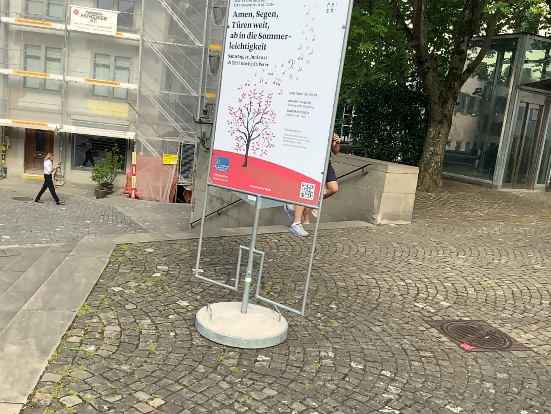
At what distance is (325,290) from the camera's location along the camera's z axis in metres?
4.54

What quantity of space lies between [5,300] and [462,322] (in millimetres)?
3411

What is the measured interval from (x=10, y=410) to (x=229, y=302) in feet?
5.66

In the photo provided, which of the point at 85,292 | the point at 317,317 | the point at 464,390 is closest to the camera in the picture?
the point at 464,390

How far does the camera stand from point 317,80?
3.26 m

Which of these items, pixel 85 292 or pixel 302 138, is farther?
pixel 85 292

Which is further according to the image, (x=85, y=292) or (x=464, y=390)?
(x=85, y=292)

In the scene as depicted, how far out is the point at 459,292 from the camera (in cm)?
485

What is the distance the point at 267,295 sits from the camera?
4212mm

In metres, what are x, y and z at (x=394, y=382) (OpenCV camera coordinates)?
(0.68, 1.01, 3.07)

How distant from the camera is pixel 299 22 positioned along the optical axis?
10.9 feet

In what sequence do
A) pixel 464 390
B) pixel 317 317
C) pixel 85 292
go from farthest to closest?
1. pixel 317 317
2. pixel 85 292
3. pixel 464 390

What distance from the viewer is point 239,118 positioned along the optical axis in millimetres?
3628

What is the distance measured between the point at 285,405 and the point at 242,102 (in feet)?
6.42

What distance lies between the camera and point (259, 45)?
138 inches

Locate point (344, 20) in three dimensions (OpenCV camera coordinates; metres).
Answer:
(0.41, -1.11, 3.18)

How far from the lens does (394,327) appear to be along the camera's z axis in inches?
155

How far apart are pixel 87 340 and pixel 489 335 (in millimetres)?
2854

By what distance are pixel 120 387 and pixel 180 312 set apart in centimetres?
106

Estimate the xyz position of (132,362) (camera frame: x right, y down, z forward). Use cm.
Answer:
(-78, 85, 289)

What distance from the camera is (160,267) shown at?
14.8ft

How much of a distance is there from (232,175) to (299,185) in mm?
527

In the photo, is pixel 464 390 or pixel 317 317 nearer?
pixel 464 390
